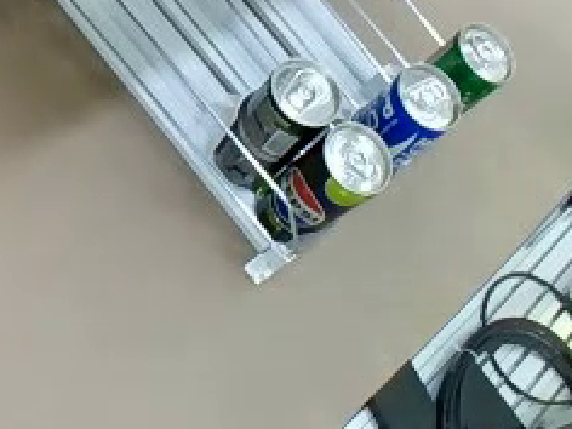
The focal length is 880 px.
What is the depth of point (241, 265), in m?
0.66
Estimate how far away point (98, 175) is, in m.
0.64
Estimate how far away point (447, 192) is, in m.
0.75
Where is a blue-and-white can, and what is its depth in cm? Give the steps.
Pixel: (415, 110)
Edges: (382, 137), (449, 81)
Span in pixels = √((449 - 382)² + (137 - 81)²) = 87 px
Actual span ≈ 6.2 cm
Depth = focal length · actual span / span in pixels = 880 · 6.2 / 87 = 62.7 cm
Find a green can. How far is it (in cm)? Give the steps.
Pixel: (481, 61)
Edges: (457, 35), (494, 89)
Span in pixels = √((494 - 457)² + (89 - 35)²) = 65 px
Actual span ≈ 4.8 cm
Depth = focal length · actual span / span in pixels = 880 · 4.8 / 65 = 65.0 cm
